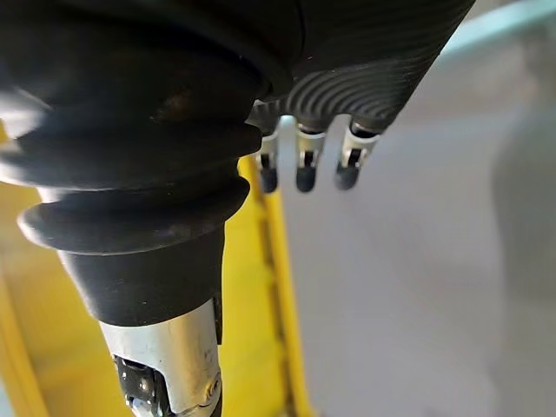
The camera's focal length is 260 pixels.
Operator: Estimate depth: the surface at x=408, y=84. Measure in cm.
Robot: Somewhere near 8.2cm.
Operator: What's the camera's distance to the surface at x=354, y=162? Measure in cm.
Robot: Maybe 16.4cm.
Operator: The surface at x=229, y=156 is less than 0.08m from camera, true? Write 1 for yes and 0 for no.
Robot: 1
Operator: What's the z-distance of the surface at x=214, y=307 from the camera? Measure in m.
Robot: Maybe 0.083m.
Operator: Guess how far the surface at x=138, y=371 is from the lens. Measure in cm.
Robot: I'd say 8.2cm.
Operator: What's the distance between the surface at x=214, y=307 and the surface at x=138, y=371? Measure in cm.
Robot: They're about 3.1cm apart.
